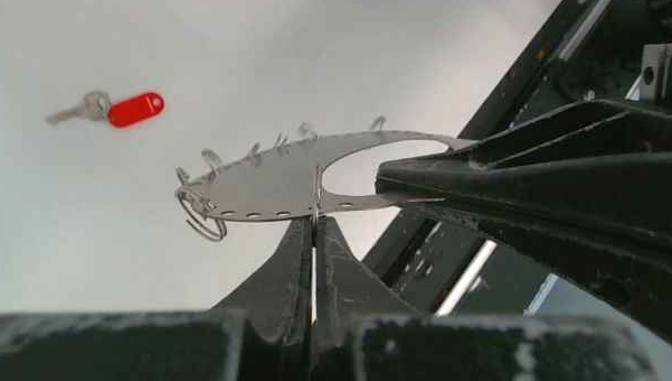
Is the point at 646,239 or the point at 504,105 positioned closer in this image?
the point at 646,239

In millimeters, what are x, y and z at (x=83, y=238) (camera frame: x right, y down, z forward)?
(-210, 40, 391)

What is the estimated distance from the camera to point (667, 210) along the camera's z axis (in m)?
0.107

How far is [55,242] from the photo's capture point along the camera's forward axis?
38.6 cm

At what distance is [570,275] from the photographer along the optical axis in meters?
0.130

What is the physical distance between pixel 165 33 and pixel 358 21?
0.603 ft

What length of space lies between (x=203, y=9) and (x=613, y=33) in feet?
1.380

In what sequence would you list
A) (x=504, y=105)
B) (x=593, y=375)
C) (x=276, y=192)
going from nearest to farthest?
1. (x=593, y=375)
2. (x=276, y=192)
3. (x=504, y=105)

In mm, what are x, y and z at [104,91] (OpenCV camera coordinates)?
(-202, -86, 406)

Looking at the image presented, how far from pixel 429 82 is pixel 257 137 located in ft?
0.591

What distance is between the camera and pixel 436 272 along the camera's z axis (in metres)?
0.453

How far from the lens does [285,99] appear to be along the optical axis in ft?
1.449

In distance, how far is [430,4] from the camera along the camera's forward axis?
486 millimetres

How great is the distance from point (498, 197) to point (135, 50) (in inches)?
14.93

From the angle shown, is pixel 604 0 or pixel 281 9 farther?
pixel 604 0

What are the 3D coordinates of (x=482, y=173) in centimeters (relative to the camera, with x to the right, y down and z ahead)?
(4.3, -0.5, 14.3)

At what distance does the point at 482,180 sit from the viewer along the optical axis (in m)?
0.142

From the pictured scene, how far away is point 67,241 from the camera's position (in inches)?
15.28

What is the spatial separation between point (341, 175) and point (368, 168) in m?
0.027

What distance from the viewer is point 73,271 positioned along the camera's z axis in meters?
0.387

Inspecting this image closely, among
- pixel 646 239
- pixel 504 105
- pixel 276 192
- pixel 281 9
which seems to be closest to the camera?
pixel 646 239

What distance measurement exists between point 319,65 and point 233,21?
0.090 meters

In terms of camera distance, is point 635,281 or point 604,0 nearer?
point 635,281
